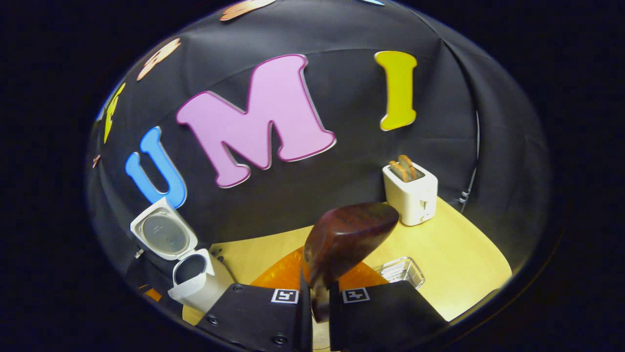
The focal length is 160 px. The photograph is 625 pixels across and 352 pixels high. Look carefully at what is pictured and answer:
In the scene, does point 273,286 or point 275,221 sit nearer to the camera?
point 273,286

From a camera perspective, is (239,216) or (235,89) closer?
(235,89)

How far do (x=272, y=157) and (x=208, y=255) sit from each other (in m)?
0.434

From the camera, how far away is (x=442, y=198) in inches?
22.27

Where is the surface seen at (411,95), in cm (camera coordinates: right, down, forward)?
(32.0, -31.6, 36.4)

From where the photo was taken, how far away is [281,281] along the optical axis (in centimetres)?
7.7

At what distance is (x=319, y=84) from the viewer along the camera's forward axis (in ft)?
1.039

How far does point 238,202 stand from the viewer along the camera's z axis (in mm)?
482

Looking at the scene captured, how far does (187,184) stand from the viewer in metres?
0.385

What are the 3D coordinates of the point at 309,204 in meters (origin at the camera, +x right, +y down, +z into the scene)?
(-0.012, 0.095, 0.560)

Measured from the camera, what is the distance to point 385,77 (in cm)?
32.0

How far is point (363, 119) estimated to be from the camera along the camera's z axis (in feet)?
1.307

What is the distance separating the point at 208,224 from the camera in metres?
0.513

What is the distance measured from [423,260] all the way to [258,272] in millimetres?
554

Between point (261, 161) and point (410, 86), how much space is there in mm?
535

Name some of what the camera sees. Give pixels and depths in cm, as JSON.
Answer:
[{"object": "toaster", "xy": [411, 193], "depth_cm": 38.1}]

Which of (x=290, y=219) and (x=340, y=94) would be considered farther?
(x=290, y=219)

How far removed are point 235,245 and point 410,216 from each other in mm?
765
